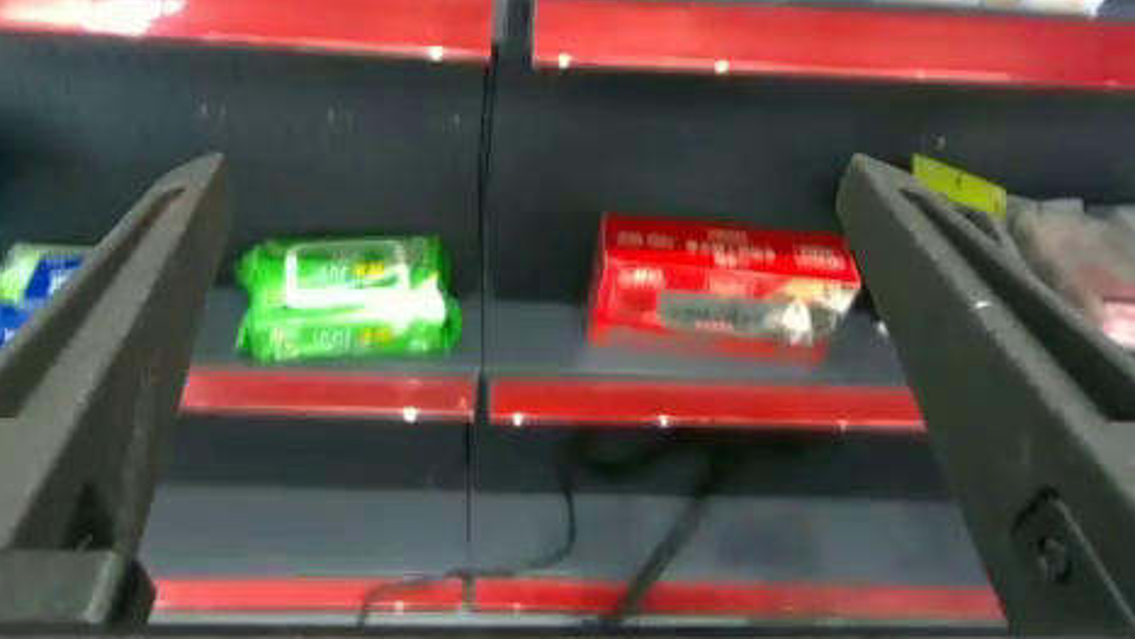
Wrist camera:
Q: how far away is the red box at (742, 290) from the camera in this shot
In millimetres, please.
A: 716mm, roughly.
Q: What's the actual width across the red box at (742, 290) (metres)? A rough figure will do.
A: It measures about 0.13m.
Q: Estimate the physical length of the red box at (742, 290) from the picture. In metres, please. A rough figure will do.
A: It's about 0.24m long.
